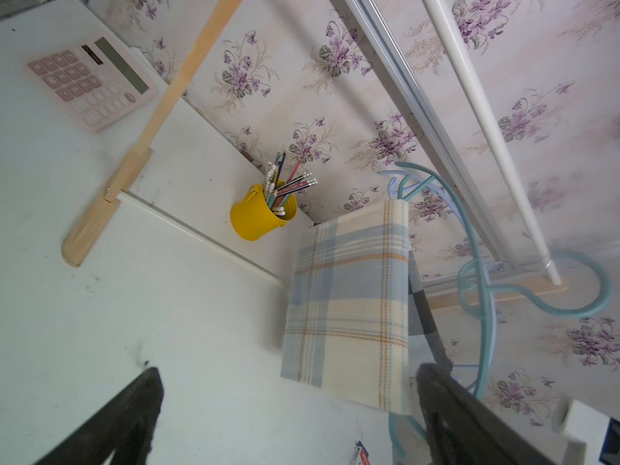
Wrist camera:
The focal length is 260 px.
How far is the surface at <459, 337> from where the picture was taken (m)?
0.861

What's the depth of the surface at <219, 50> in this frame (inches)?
20.5

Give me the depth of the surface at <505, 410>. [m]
0.710

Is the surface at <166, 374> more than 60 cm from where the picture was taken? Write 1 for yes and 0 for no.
0

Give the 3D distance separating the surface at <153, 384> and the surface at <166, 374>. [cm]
35.1

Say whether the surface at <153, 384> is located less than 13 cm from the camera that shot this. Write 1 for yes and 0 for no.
1

